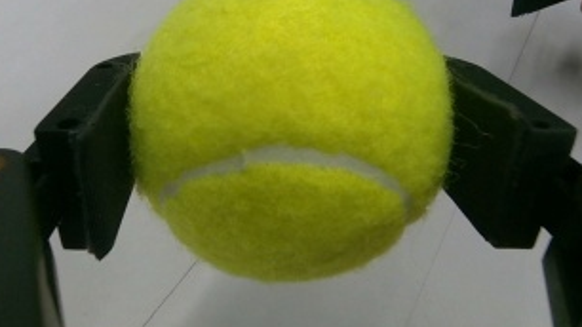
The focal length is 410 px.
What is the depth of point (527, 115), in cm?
7.9
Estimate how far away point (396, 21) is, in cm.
7.8
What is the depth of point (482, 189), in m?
0.088
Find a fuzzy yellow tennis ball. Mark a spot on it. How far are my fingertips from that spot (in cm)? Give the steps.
Where the fingertips would meet: pixel (273, 100), depth ≈ 10.8 cm
Fuzzy yellow tennis ball: pixel (290, 115), depth ≈ 6.8 cm
Ahead = object depth - fingertip depth = 6.8 - 10.8 = -4.0 cm
Right of the fingertips ≈ 0.1 cm
Down from the fingertips ≈ 0.4 cm
Distance = sqrt(ahead^2 + right^2 + down^2) = sqrt((-4.0)^2 + 0.1^2 + 0.4^2) = 4.0 cm
